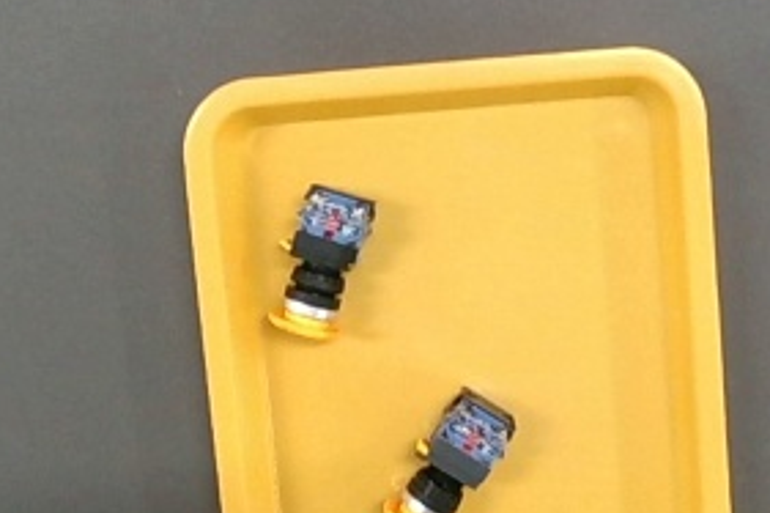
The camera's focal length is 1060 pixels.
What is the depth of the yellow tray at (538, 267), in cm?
54.9
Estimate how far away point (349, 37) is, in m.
0.57
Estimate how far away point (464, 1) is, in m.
0.56
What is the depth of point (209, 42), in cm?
56.8
